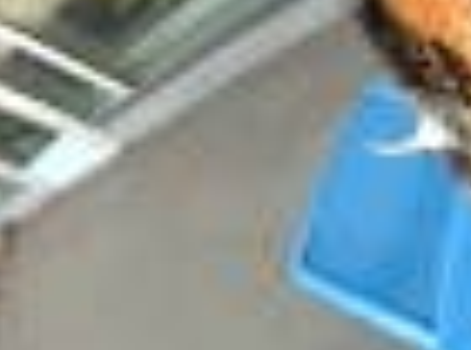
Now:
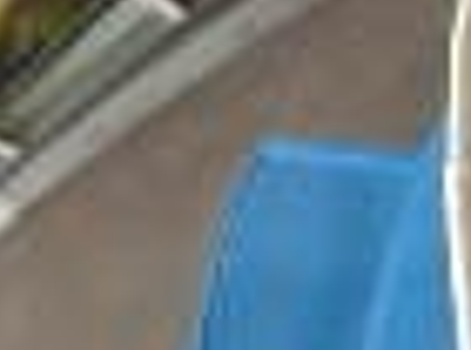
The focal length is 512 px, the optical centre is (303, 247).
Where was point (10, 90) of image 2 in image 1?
[121, 35]
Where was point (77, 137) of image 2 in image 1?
[185, 83]
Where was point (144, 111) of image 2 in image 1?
[250, 64]
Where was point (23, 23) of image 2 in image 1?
out of view
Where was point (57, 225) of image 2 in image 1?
[160, 165]
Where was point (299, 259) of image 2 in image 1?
[396, 178]
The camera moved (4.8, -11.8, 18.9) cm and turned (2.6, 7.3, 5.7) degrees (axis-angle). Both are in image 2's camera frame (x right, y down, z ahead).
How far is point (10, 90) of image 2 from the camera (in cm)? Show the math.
Same point in image 1: (121, 35)
Lens distortion: too large to triangulate
Depth ≈ 183.6 cm
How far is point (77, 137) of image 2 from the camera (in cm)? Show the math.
Same point in image 1: (185, 83)
Lens distortion: too large to triangulate
Depth ≈ 196.6 cm
